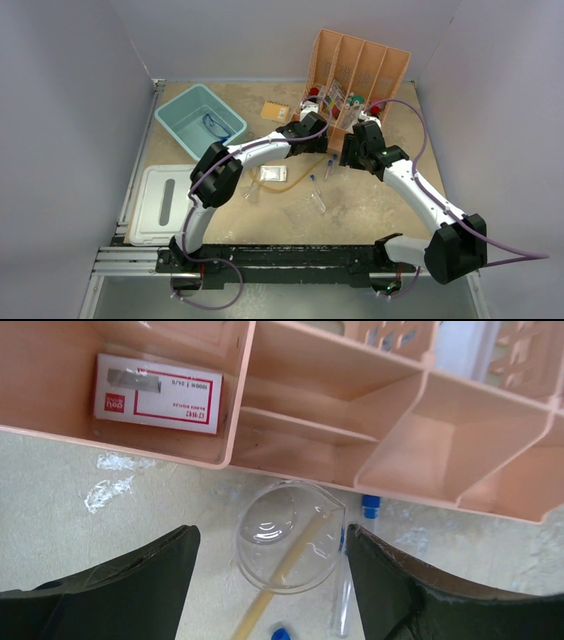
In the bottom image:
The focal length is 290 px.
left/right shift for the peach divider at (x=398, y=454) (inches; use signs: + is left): -3.4
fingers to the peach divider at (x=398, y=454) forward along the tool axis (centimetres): 6.7
